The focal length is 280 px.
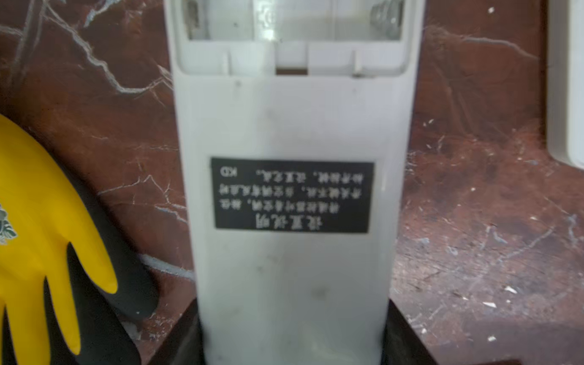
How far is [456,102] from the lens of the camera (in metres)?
0.119

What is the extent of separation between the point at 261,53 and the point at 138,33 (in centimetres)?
11.9

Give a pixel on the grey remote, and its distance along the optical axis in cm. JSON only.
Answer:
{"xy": [292, 187], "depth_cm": 6.6}

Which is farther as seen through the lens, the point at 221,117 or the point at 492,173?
the point at 492,173

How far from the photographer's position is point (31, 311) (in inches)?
6.34

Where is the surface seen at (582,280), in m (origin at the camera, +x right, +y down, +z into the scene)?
(0.128, 0.040, 0.127)

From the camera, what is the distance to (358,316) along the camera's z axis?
7.8cm

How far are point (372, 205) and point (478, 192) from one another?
88 millimetres

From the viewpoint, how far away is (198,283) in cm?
7.8

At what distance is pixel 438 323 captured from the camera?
147mm

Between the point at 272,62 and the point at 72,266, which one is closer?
the point at 272,62

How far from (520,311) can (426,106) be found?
10.0 centimetres

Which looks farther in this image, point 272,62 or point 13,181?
point 13,181

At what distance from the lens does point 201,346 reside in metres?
0.087

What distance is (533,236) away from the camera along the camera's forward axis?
0.416ft

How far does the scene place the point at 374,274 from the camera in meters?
0.074

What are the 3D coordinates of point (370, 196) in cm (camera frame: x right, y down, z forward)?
(1.8, 0.3, 6.6)
